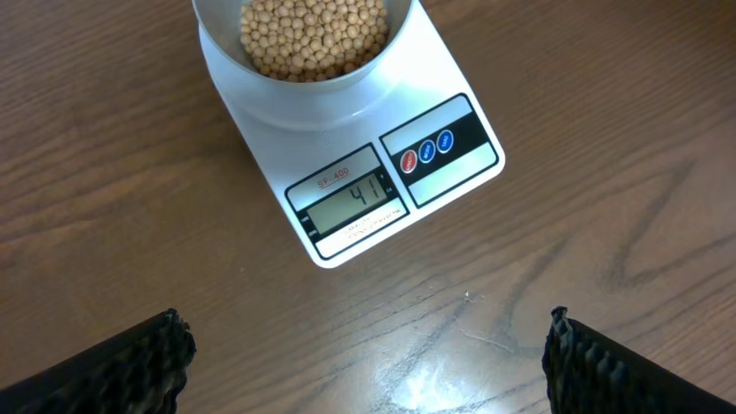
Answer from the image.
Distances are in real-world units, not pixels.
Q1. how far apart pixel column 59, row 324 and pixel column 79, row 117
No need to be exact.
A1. About 15 cm apart.

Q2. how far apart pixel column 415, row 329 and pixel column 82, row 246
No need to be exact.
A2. About 24 cm apart.

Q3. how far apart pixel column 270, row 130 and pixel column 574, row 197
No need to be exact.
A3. About 22 cm apart.

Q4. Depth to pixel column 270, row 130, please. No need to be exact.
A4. Estimated at 25 cm.

